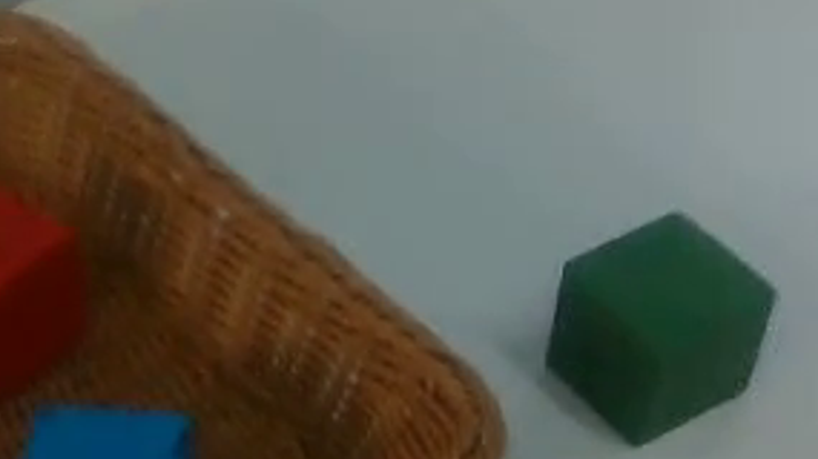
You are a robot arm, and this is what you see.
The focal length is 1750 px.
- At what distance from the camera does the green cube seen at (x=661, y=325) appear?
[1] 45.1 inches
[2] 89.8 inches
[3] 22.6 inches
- 3
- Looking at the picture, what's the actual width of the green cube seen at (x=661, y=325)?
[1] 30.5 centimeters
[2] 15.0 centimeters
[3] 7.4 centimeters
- 3
